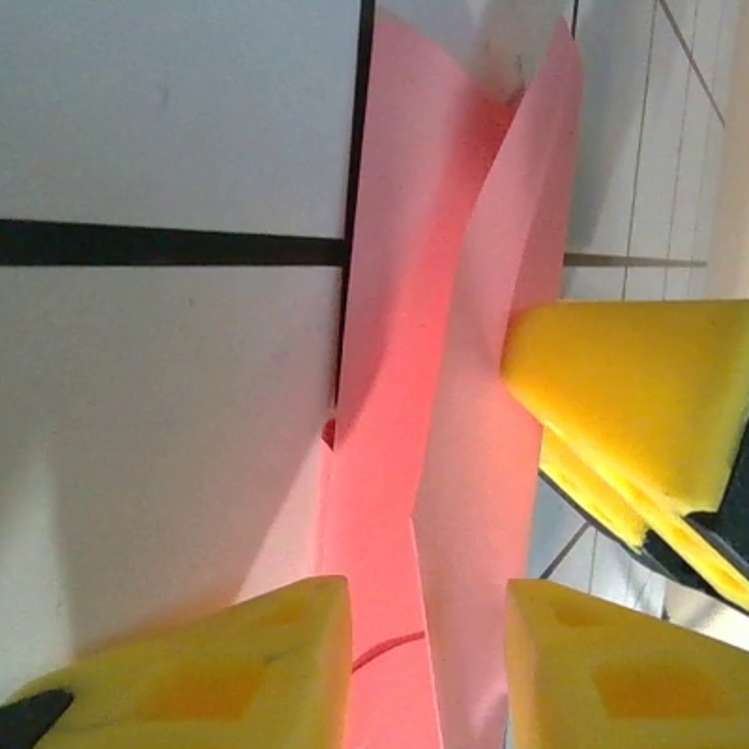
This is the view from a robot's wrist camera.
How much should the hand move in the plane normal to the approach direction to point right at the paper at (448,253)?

5 mm to the right, then 26 mm up

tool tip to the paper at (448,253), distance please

67 mm

